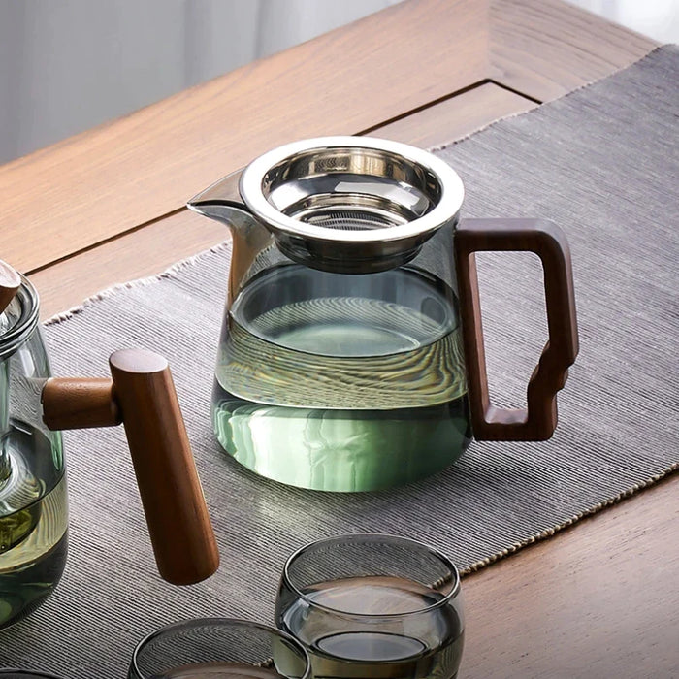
How far off is the glass teapot @ [366, 317] from whoever took this picture, in millimeters? Leave out the unit. 842
The glass teapot base @ [340, 441] or the dark brown wood handle @ [165, 468]: which one is farther away from the camera? glass teapot base
I need to know if the liquid inside teapot @ [342, 377] is closer than 400 millimeters to the camera. nope
